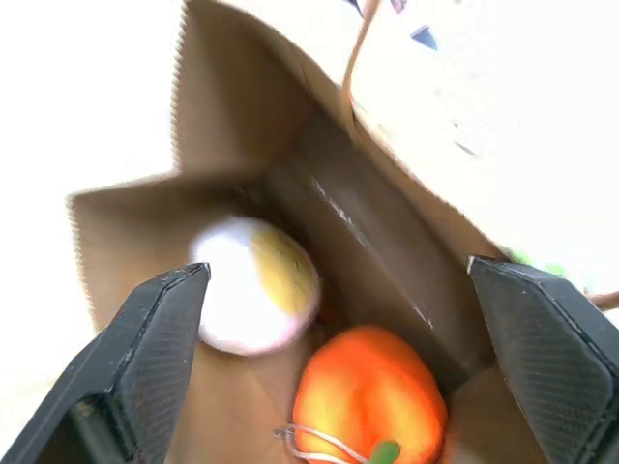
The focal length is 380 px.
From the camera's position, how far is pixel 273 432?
17.5 centimetres

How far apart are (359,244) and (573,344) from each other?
0.15 metres

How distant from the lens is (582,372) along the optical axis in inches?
2.42

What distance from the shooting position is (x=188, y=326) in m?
0.09

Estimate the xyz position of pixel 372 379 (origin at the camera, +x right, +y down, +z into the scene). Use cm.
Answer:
(3.0, 6.5, 17.0)

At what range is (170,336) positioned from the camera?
0.07 metres

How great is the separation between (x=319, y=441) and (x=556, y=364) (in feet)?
0.40

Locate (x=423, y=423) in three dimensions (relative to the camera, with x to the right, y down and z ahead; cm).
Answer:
(4.9, 7.9, 15.6)

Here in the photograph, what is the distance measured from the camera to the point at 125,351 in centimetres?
6.1

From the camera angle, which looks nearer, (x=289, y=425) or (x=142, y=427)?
(x=142, y=427)

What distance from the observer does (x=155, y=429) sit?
2.68 inches

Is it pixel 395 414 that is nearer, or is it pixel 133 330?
pixel 133 330

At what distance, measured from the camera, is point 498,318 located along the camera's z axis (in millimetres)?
87

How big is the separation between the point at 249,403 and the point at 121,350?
132 mm

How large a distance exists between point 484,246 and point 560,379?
0.04 m

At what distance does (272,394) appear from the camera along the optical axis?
0.614 feet

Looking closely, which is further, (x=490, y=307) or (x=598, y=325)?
(x=490, y=307)
